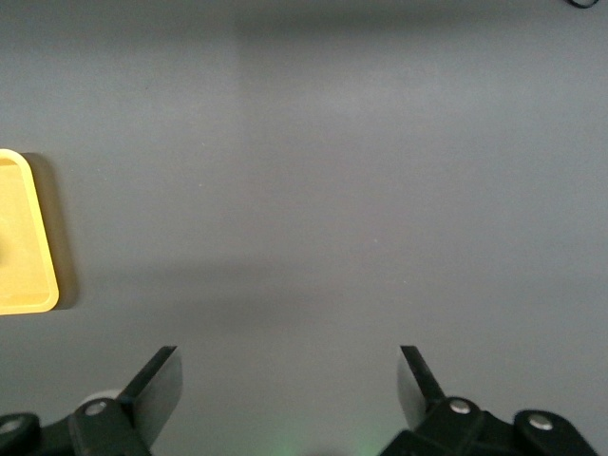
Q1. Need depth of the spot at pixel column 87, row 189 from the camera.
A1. 59.1 cm

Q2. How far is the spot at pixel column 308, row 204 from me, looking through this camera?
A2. 58.9 cm

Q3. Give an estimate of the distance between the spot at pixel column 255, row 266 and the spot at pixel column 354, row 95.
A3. 31.3 cm

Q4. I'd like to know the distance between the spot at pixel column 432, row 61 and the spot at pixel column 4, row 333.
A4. 85.0 cm

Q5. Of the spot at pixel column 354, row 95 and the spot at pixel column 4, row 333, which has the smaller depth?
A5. The spot at pixel column 354, row 95

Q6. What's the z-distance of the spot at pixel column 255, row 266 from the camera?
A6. 61.1 cm

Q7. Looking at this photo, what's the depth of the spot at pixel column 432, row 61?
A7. 54.4 cm

